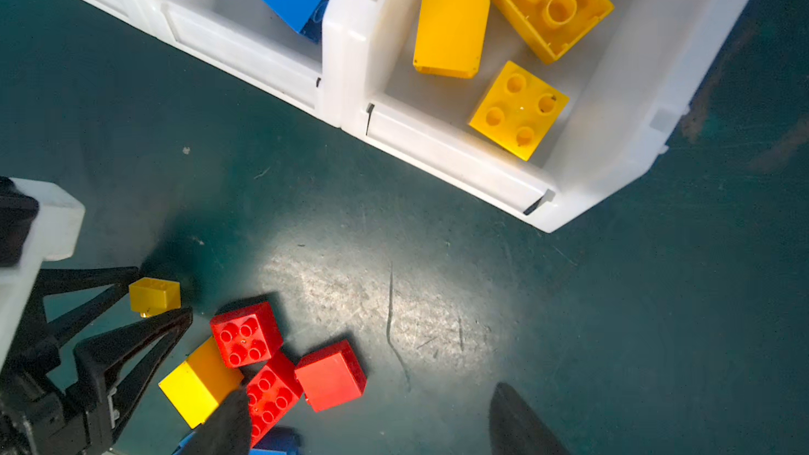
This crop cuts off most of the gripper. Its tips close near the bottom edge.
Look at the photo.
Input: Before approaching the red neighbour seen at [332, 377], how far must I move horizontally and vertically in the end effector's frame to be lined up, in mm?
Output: left by 18 and down by 114
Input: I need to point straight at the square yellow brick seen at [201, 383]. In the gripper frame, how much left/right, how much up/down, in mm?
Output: left by 107 and down by 120
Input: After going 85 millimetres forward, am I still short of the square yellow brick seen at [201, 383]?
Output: Yes.
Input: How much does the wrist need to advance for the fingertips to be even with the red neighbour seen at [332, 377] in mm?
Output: 112
